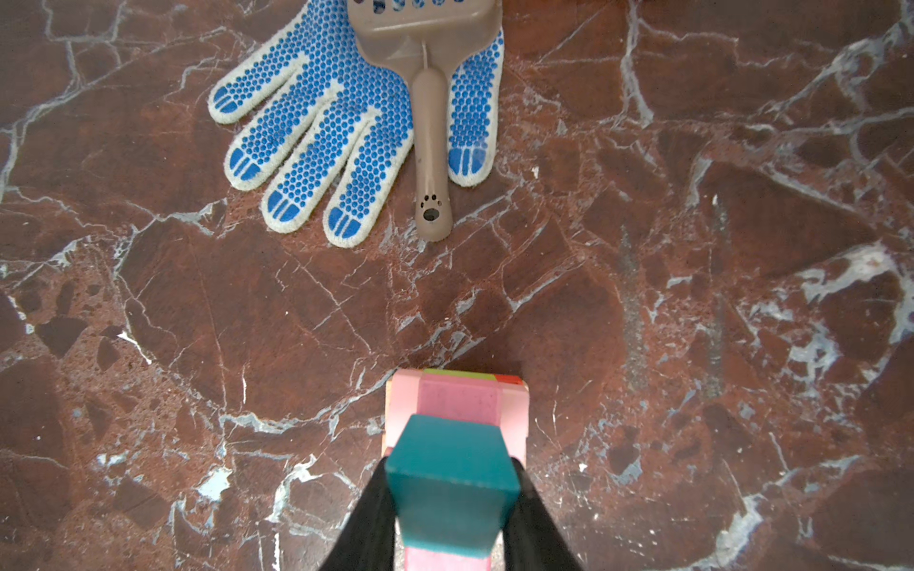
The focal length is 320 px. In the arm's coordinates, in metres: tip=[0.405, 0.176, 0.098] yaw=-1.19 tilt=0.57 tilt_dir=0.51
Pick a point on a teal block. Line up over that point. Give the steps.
Teal block: pixel (450, 484)
Spot straight below the gripper: (442, 472)
Gap right in the image ≈ 0.003 m
Gap up in the image ≈ 0.005 m (as if seen from straight overhead; perspective puts the point's pixel below the landing spot)
Image right, in the arm's axes = (cos(yaw), sin(yaw)) = (cos(-1.19), sin(-1.19)) = (0.372, -0.928)
Image up, in the arm's axes = (-sin(yaw), cos(yaw)) = (0.928, 0.372)
Move = gap right * image right + gap up * image up = 0.003 * (0.372, -0.928) + 0.005 * (0.928, 0.372) = (0.006, -0.001) m
Goal = tip + move = (0.405, 0.176) + (0.006, -0.001) = (0.411, 0.175) m
Distance to move = sqrt(0.006^2 + (-0.001)^2) = 0.006 m
Lined up to begin with (within 0.02 m)? 0.006 < 0.02, so yes
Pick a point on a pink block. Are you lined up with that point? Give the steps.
Pink block: pixel (457, 402)
Spot straight below the gripper: (442, 472)
Gap right in the image ≈ 0.004 m
Gap up in the image ≈ 0.012 m
Image right, in the arm's axes = (cos(yaw), sin(yaw)) = (cos(-1.19), sin(-1.19)) = (0.372, -0.928)
Image up, in the arm's axes = (-sin(yaw), cos(yaw)) = (0.928, 0.372)
Move = gap right * image right + gap up * image up = 0.004 * (0.372, -0.928) + 0.012 * (0.928, 0.372) = (0.013, 0.001) m
Goal = tip + move = (0.405, 0.176) + (0.013, 0.001) = (0.418, 0.177) m
Distance to move = sqrt(0.013^2 + 0.001^2) = 0.013 m
Lined up (within 0.02 m)? 0.013 < 0.02, so yes
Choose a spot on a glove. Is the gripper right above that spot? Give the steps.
Glove: pixel (321, 124)
Spot straight below the gripper: (442, 472)
Gap right in the image ≈ -0.079 m
Gap up in the image ≈ 0.151 m
Image right, in the arm's axes = (cos(yaw), sin(yaw)) = (cos(-1.19), sin(-1.19)) = (0.372, -0.928)
Image up, in the arm's axes = (-sin(yaw), cos(yaw)) = (0.928, 0.372)
Move = gap right * image right + gap up * image up = -0.079 * (0.372, -0.928) + 0.151 * (0.928, 0.372) = (0.111, 0.129) m
Goal = tip + move = (0.405, 0.176) + (0.111, 0.129) = (0.516, 0.305) m
Distance to move = sqrt(0.111^2 + 0.129^2) = 0.170 m
Lined up (within 0.02 m)? 0.170 >= 0.02, so no
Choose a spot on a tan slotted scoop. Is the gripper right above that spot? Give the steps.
Tan slotted scoop: pixel (431, 148)
Spot straight below the gripper: (442, 472)
Gap right in the image ≈ -0.012 m
Gap up in the image ≈ 0.133 m
Image right, in the arm's axes = (cos(yaw), sin(yaw)) = (cos(-1.19), sin(-1.19)) = (0.372, -0.928)
Image up, in the arm's axes = (-sin(yaw), cos(yaw)) = (0.928, 0.372)
Move = gap right * image right + gap up * image up = -0.012 * (0.372, -0.928) + 0.133 * (0.928, 0.372) = (0.119, 0.061) m
Goal = tip + move = (0.405, 0.176) + (0.119, 0.061) = (0.524, 0.237) m
Distance to move = sqrt(0.119^2 + 0.061^2) = 0.134 m
Lined up (within 0.02 m)? 0.134 >= 0.02, so no
